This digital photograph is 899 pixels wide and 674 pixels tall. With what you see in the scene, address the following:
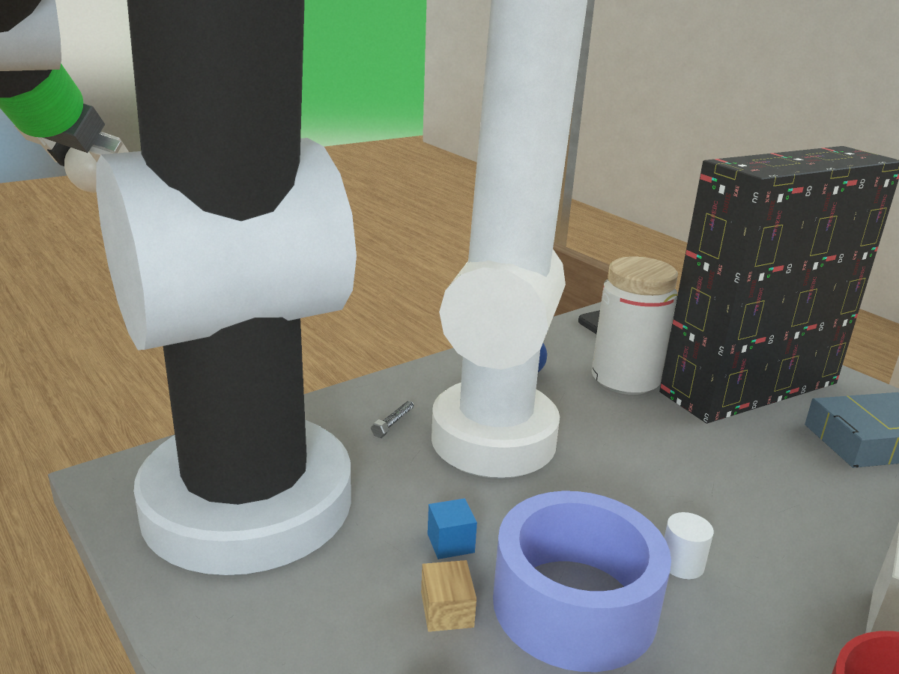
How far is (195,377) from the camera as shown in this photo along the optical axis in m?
0.457

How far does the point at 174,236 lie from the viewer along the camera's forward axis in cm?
39.4

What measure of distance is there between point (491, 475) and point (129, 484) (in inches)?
10.42

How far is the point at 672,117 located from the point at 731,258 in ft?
11.422

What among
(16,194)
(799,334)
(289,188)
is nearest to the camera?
(289,188)

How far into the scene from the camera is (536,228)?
52.4 cm

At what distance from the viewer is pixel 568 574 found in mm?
502

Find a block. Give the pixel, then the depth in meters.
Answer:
(448,595), 0.449 meters

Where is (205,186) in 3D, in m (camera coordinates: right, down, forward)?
(-0.125, -0.077, 0.397)

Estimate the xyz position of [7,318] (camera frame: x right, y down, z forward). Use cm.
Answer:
(-160.1, -6.6, 281.1)

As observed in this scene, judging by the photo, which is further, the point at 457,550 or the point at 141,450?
the point at 141,450

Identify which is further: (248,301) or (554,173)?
(554,173)

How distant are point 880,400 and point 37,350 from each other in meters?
2.612

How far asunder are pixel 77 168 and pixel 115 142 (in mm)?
77

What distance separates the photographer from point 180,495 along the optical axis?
502 millimetres

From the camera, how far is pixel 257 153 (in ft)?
1.302

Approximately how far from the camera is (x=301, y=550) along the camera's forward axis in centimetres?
49.6

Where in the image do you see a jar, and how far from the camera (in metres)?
(634, 324), 0.677 metres

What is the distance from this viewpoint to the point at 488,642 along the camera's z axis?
449 millimetres
